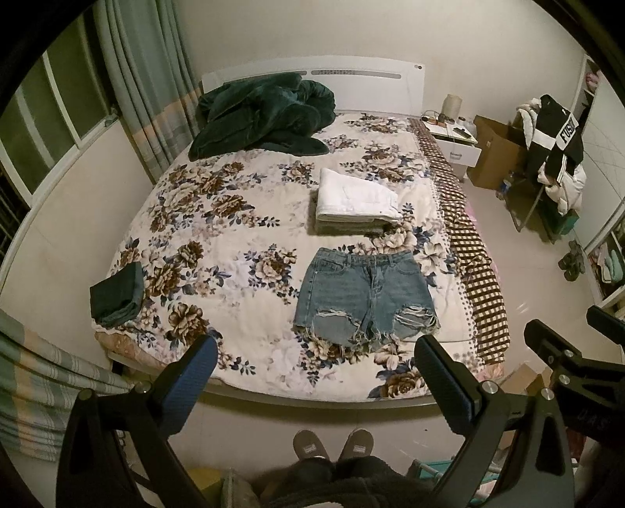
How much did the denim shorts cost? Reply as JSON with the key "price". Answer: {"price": "can't tell from the photo"}
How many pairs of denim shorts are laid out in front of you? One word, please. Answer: One
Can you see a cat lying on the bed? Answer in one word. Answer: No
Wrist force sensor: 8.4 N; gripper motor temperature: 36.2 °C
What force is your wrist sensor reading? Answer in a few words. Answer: It reads 8.4 N.
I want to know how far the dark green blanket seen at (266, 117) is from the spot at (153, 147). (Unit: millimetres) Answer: Roughly 834 mm in a straight line.
